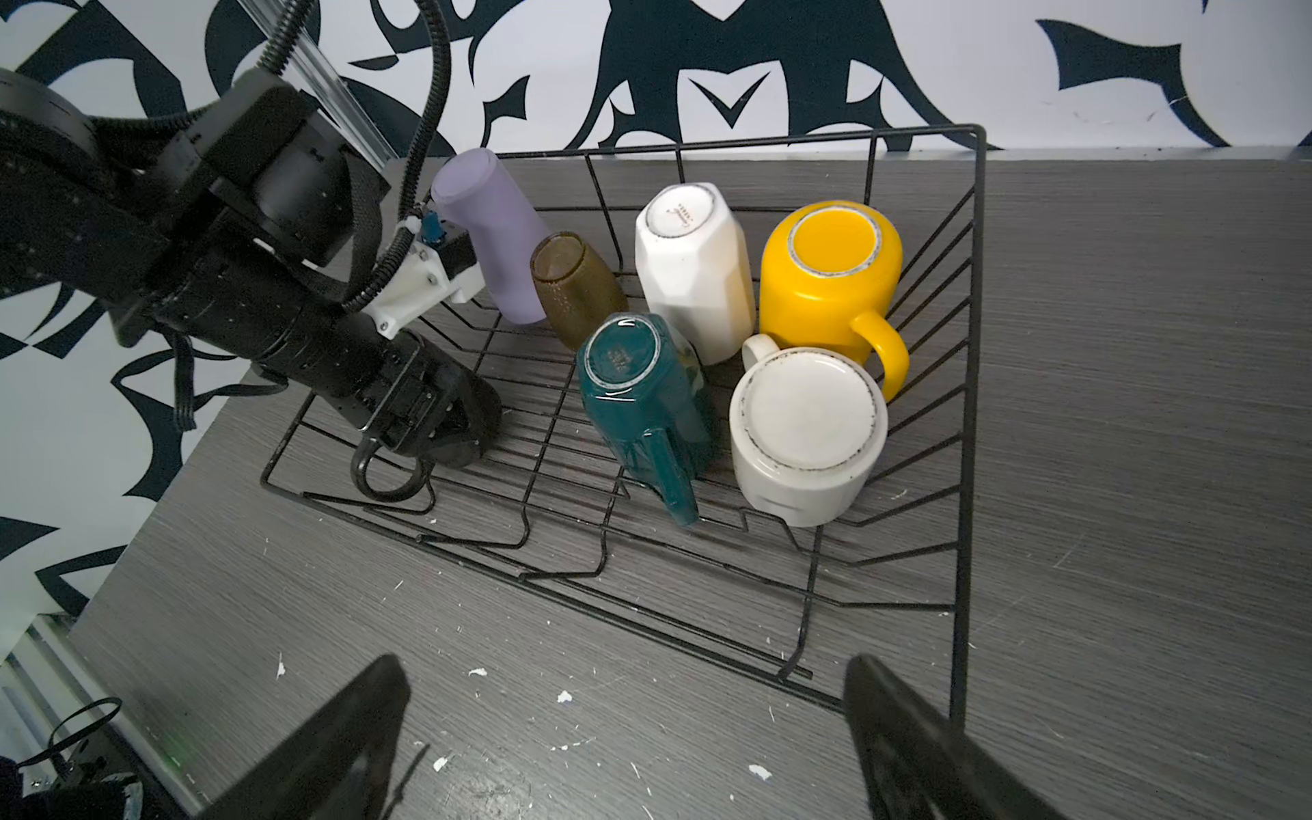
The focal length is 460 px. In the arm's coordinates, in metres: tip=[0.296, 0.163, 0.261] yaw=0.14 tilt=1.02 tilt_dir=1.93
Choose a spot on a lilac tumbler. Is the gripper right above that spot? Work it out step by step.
Lilac tumbler: at (489, 241)
Going straight down, the gripper lands at: (747, 686)
Error right in the image ≈ -0.159 m
Error up in the image ≈ 0.307 m
Image right, in the arm's axes = (cos(yaw), sin(yaw)) = (cos(0.14), sin(0.14)) = (0.990, 0.140)
Image up, in the arm's axes = (-sin(yaw), cos(yaw)) = (-0.140, 0.990)
Move = error right × image right + error up × image up = -0.159 × (0.990, 0.140) + 0.307 × (-0.140, 0.990) = (-0.200, 0.282) m
New position = tip + move = (0.296, 0.163) + (-0.200, 0.282) = (0.096, 0.445) m
Distance to move = √((-0.200)² + 0.282²) = 0.346 m
Lined up (within 0.02 m)? 0.346 ≥ 0.02, so no
